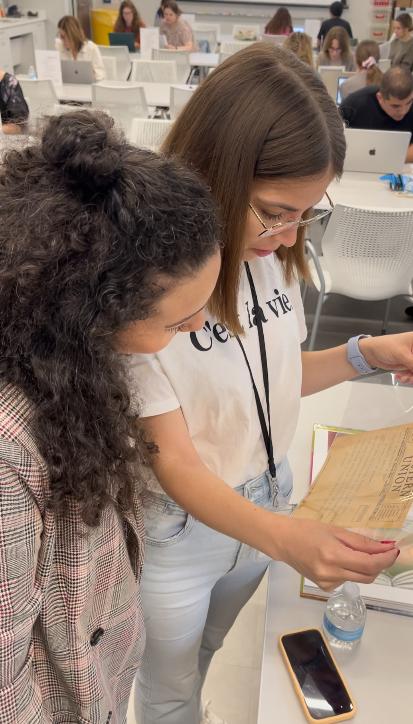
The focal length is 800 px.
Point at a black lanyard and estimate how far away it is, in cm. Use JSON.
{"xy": [265, 376], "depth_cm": 136.1}
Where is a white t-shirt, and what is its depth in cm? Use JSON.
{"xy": [229, 382], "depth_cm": 130.4}
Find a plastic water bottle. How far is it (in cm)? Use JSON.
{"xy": [345, 617], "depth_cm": 134.7}
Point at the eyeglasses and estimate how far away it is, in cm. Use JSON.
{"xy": [291, 224], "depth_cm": 127.3}
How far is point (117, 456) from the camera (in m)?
1.06
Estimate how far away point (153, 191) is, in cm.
95.0
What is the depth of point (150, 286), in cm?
96.6
